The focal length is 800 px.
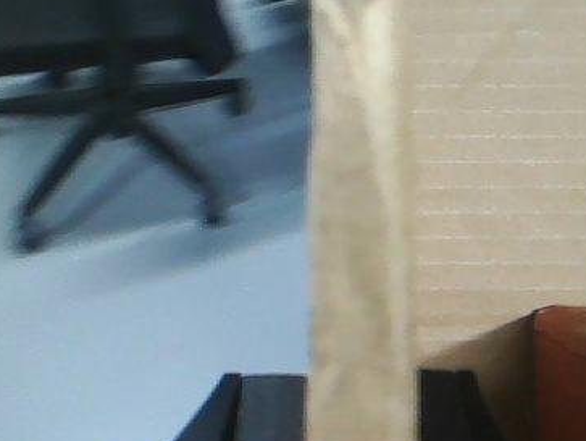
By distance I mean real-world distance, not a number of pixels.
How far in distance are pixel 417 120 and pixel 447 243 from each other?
4.1 centimetres

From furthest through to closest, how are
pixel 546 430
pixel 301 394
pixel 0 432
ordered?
1. pixel 0 432
2. pixel 546 430
3. pixel 301 394

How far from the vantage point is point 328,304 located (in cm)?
7.9

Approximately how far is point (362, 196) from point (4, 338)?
110.9cm

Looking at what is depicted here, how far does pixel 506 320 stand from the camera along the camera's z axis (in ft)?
0.840

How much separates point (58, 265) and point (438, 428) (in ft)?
3.805

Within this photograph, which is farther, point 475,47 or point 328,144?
point 475,47

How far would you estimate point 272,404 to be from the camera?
0.326ft

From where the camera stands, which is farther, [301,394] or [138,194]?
[138,194]

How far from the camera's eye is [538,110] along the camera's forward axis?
254 millimetres

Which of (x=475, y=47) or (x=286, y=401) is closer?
(x=286, y=401)

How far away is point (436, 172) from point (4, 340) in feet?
3.176

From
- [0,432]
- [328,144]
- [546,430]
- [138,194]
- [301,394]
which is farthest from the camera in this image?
[138,194]

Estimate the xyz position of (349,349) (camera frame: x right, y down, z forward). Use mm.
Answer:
(6, 13, 78)

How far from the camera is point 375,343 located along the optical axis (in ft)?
0.256

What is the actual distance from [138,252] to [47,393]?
0.824 feet

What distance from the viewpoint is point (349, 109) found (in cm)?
7.7

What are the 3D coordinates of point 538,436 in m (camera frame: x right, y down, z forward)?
(0.079, 0.070, 0.256)

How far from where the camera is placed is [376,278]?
7.8 centimetres

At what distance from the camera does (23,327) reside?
1.112 meters

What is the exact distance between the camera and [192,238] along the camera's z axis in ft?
4.320

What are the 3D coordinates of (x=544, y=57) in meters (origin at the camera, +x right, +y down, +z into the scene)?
(0.082, -0.053, 0.254)

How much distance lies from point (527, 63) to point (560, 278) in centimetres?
7.1
